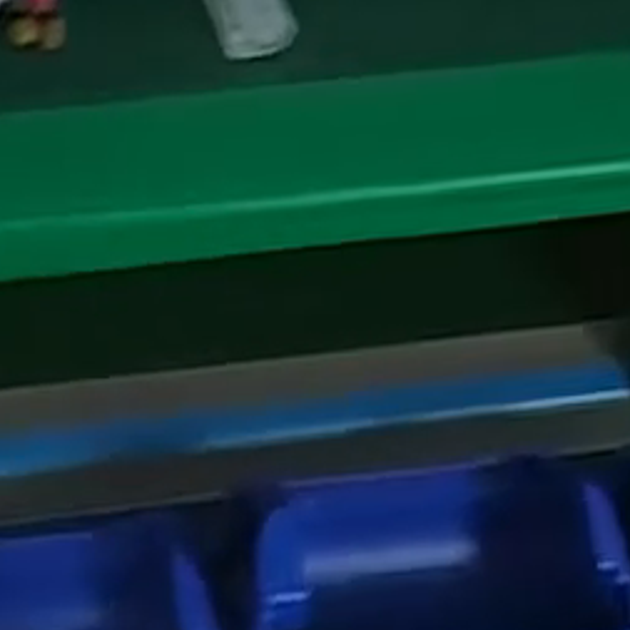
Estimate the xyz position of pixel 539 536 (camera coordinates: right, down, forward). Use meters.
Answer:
(0.050, 0.050, 0.350)

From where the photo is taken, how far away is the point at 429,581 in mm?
350

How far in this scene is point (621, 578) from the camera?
30.9 cm

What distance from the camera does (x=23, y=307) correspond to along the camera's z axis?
50.2 centimetres

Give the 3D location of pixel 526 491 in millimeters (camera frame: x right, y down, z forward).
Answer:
(47, 40, 349)

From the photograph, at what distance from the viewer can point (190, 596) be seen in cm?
29.9

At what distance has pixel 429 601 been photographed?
0.350 meters

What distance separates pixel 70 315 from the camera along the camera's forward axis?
1.660 ft

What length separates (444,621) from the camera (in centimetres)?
35.0

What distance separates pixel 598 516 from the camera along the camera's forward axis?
1.028 ft

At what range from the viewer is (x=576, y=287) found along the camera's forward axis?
434 mm
